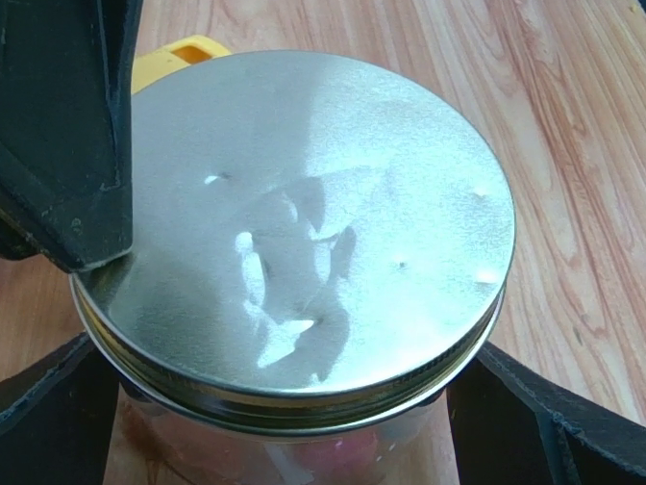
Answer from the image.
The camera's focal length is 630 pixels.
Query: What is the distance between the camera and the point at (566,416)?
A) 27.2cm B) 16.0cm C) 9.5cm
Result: C
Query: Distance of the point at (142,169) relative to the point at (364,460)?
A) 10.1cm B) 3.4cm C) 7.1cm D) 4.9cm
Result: C
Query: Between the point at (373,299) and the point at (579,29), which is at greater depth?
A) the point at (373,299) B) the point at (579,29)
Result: B
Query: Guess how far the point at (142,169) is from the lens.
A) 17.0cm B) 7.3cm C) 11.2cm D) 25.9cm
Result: C
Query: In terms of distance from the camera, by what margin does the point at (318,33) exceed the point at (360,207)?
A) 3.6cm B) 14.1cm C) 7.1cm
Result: B
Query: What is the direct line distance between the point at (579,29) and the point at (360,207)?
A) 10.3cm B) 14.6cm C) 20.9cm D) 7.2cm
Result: C
